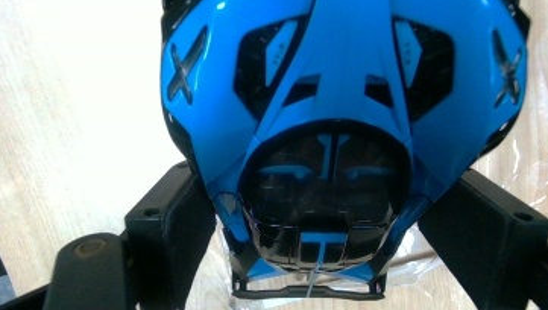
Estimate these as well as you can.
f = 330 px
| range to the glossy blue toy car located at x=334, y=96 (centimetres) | 6 |
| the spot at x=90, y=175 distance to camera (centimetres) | 22 |
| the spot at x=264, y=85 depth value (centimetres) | 6 |
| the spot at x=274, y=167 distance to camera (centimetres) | 7 |
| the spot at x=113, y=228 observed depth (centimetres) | 23 |
